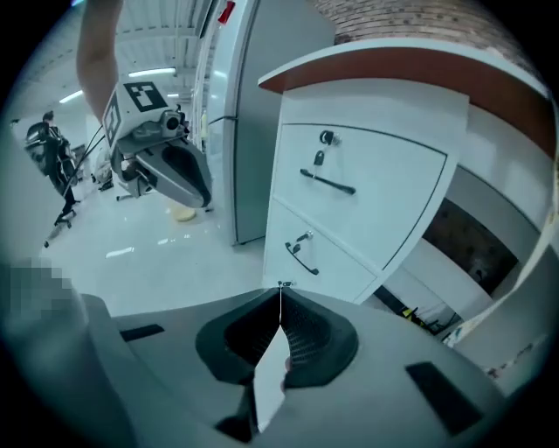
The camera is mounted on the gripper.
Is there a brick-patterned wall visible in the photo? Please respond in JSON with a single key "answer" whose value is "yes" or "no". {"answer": "yes"}
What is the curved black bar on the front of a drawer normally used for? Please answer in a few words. Pulling the drawer open
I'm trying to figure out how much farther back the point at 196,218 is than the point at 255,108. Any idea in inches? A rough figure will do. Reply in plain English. Seen from the camera, the point at 196,218 lies further off than the point at 255,108 by about 20 inches.
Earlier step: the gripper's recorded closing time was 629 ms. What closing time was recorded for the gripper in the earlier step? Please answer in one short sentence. The recorded closing time was 629 ms.
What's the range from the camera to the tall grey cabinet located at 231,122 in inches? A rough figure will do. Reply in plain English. Relative to the camera, the tall grey cabinet located at 231,122 sits at a depth of 16 inches.
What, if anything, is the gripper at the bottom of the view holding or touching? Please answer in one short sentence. The gripper appears to be holding a thin, pale, pointed object between its dark fingers.
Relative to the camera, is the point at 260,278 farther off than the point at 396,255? yes
